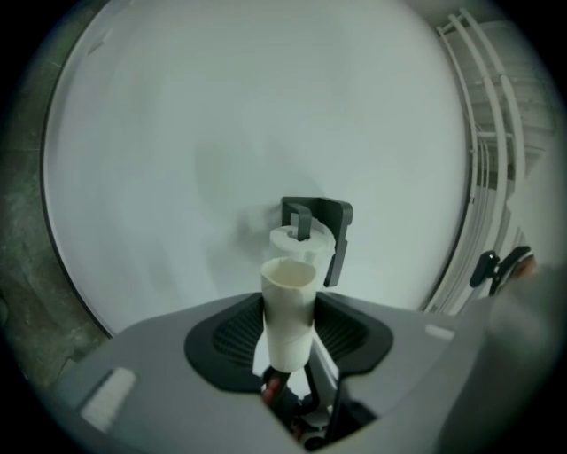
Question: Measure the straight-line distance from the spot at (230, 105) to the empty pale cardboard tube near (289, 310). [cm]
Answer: Straight line: 32.0 centimeters.

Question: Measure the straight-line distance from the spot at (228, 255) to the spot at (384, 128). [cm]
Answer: Straight line: 47.3 centimeters.

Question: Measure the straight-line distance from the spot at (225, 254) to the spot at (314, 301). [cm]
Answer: Straight line: 21.8 centimeters.

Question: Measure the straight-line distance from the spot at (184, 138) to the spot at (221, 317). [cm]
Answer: Straight line: 29.1 centimeters.

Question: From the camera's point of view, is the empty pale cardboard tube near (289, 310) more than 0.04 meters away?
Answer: yes

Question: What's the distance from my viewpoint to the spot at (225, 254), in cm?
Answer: The camera is 26.0 centimeters from the spot at (225, 254).

